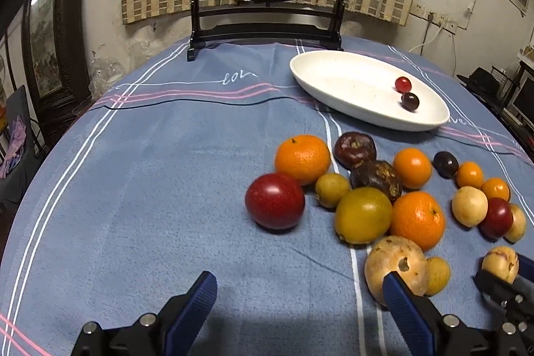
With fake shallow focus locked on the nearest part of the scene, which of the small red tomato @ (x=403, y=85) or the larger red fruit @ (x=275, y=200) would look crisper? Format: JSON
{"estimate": "the larger red fruit"}

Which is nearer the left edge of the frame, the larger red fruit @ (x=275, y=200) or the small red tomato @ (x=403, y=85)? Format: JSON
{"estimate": "the larger red fruit"}

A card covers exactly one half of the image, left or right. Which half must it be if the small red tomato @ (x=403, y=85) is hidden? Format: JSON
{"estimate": "right"}

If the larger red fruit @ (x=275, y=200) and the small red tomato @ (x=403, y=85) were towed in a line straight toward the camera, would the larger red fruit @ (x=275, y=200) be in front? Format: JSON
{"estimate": "yes"}

